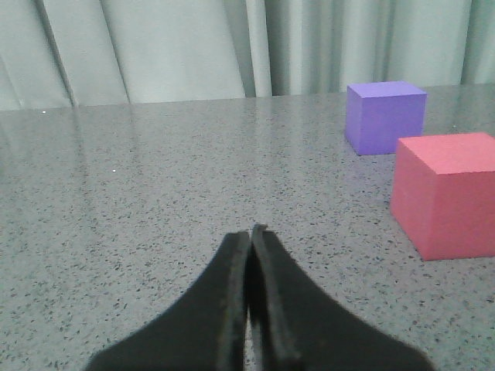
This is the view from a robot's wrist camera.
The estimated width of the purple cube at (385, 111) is 8 centimeters.
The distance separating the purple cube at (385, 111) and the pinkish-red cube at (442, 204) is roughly 17 centimeters.
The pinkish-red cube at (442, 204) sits 22 centimeters from the camera.
